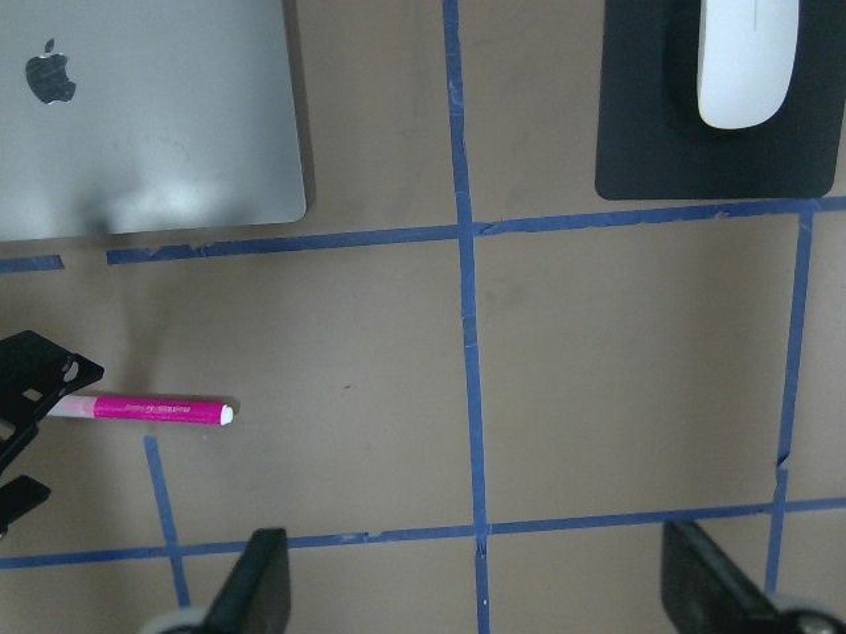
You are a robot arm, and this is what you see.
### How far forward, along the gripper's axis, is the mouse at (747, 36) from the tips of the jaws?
Close to 236 mm.

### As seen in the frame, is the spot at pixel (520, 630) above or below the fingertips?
The spot at pixel (520, 630) appears below the fingertips in the frame.

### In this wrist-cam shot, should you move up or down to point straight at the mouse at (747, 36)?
Shift up.

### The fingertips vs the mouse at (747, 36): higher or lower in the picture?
The fingertips are lower in the picture.

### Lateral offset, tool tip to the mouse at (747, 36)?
183 mm right.

